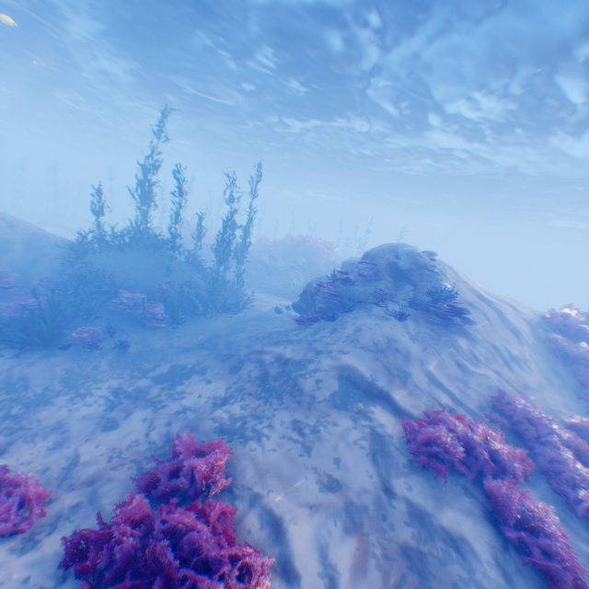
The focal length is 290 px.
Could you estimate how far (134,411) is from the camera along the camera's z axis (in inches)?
300

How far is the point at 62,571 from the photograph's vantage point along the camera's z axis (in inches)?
149

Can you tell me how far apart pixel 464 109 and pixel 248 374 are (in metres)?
17.9

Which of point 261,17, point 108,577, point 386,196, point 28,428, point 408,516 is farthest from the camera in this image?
point 386,196

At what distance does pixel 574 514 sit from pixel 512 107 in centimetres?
1747

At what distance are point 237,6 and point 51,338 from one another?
46.8 ft

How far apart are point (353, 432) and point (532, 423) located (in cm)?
440

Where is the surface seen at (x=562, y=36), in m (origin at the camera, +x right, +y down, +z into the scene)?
(9.26, -8.91, 10.16)

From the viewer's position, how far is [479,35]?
35.6ft

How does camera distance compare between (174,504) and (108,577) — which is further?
(174,504)

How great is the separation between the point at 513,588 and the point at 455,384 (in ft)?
14.1

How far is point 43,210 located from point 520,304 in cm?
6945

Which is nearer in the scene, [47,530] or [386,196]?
[47,530]

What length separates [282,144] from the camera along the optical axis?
28.5 m

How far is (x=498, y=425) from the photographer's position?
713cm

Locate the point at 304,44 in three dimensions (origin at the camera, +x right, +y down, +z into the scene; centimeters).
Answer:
(44, -1135, 1338)

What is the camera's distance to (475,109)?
15.7m

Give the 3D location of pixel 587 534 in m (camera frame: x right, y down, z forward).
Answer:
(5.21, 4.26, 5.23)

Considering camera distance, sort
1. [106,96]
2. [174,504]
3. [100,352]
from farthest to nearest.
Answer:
[106,96] → [100,352] → [174,504]

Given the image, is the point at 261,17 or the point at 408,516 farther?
the point at 261,17

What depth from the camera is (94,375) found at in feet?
29.4

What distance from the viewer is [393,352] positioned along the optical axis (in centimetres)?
826

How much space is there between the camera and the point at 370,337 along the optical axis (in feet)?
29.0
